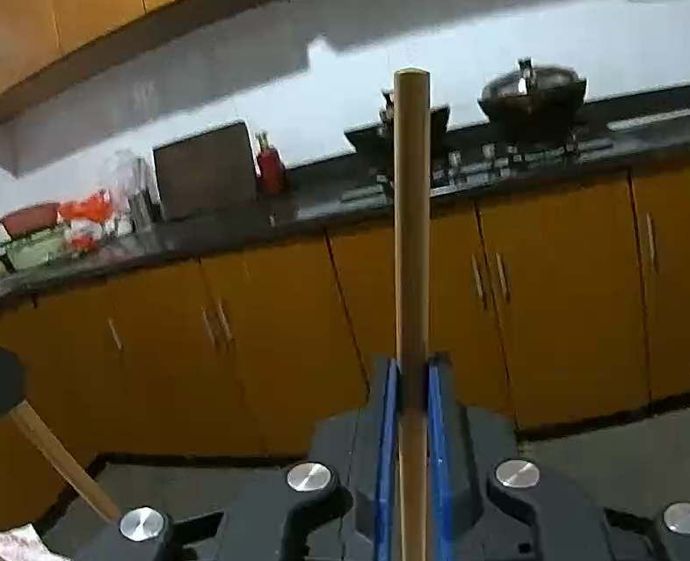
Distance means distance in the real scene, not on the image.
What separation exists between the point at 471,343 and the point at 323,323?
1.274 feet

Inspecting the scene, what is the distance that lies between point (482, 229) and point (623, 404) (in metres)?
0.647

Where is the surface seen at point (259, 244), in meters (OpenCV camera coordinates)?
(-0.223, -0.091, 1.407)

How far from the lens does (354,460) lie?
3.37 inches

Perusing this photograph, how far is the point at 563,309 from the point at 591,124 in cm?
70.6

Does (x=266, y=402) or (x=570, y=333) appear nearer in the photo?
(x=570, y=333)

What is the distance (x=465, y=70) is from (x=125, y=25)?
45.18 inches

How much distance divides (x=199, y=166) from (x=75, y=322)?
73.1 cm

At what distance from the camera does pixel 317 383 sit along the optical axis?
1506 millimetres

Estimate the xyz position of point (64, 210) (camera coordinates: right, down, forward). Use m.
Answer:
(-1.201, -0.269, 2.077)

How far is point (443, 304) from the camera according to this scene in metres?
1.340

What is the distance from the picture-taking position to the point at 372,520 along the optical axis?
0.239ft

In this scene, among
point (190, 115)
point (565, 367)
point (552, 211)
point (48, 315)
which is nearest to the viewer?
point (552, 211)

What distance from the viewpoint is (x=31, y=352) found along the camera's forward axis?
5.431 feet

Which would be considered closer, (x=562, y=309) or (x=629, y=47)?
(x=562, y=309)

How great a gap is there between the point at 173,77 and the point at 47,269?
871 millimetres

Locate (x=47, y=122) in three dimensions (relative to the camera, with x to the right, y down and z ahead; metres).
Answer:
(-1.390, -0.682, 2.156)

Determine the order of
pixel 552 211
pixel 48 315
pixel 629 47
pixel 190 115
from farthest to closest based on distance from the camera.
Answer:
1. pixel 190 115
2. pixel 48 315
3. pixel 629 47
4. pixel 552 211

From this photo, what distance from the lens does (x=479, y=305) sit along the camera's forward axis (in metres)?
1.319

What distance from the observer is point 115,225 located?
2072 mm

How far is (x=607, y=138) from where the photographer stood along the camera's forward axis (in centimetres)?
131.9

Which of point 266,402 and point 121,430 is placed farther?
point 121,430

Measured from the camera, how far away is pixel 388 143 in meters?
1.413
